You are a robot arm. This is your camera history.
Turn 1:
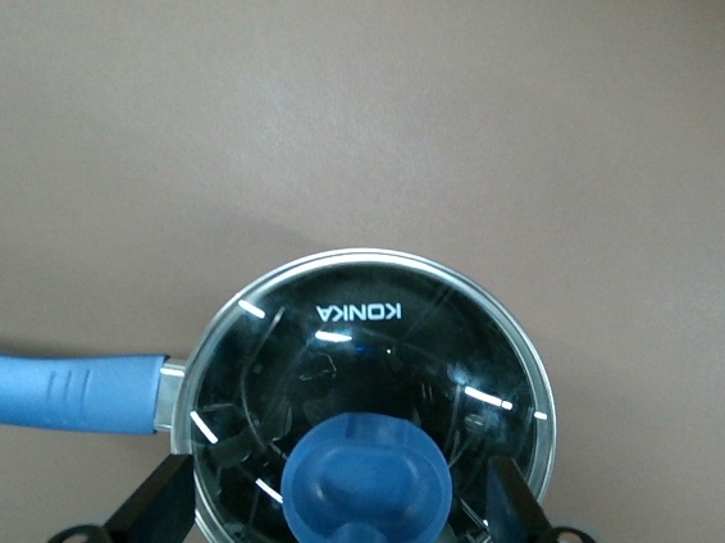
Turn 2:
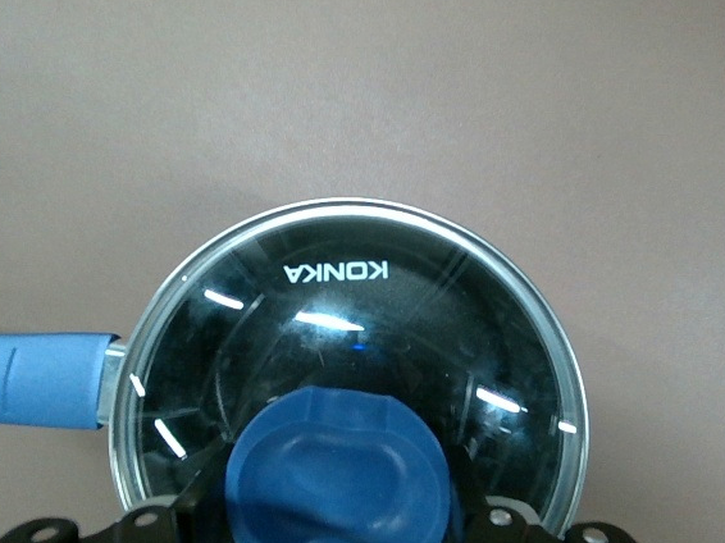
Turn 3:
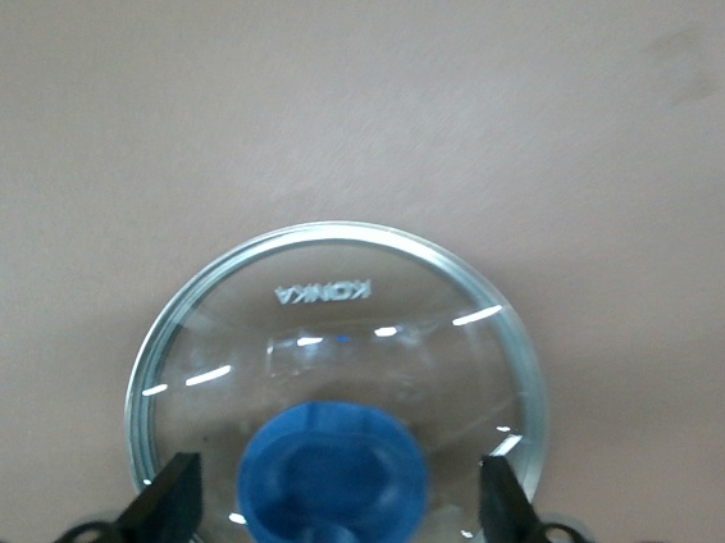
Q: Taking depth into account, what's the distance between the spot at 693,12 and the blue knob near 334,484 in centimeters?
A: 23.3 cm.
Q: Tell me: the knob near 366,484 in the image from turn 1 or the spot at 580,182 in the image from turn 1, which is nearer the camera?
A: The knob near 366,484 in the image from turn 1.
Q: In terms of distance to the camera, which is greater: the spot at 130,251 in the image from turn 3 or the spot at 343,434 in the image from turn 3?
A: The spot at 130,251 in the image from turn 3.
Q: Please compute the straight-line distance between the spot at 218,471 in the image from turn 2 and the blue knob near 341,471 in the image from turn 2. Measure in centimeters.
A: 3.6 cm.
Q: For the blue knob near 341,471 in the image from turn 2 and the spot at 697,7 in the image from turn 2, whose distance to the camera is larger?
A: The spot at 697,7 in the image from turn 2.
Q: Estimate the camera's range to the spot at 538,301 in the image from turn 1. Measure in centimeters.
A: 30.8 cm.
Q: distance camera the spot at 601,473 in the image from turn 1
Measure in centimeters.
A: 31.8 cm.
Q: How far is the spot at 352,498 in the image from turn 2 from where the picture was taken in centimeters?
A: 13.1 cm.
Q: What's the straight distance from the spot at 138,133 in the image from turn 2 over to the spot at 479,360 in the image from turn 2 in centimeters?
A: 21.4 cm.
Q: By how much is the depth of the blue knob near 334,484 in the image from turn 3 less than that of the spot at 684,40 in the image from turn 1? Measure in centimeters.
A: 11.9 cm.
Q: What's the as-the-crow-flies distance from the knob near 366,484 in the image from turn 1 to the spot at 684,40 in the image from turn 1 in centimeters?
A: 31.4 cm.
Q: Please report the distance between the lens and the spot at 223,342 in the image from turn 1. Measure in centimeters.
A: 21.8 cm.
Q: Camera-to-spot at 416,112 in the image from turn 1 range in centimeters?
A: 29.9 cm.
